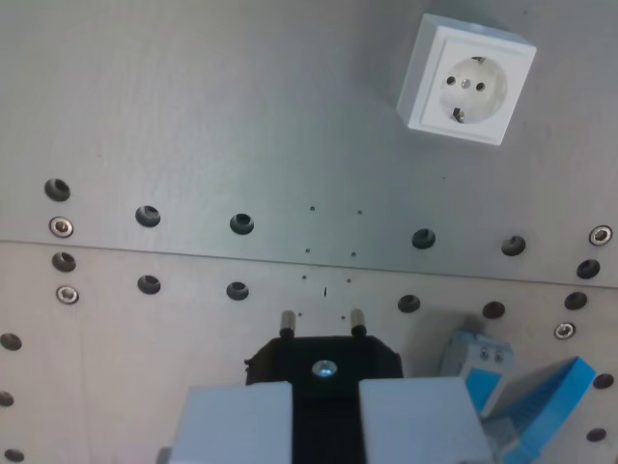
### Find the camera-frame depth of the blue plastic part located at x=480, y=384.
Around 46.7 cm.

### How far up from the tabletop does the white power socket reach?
It stands 5.2 cm high.

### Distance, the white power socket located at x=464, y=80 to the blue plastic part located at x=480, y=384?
Best guess: 24.0 cm.

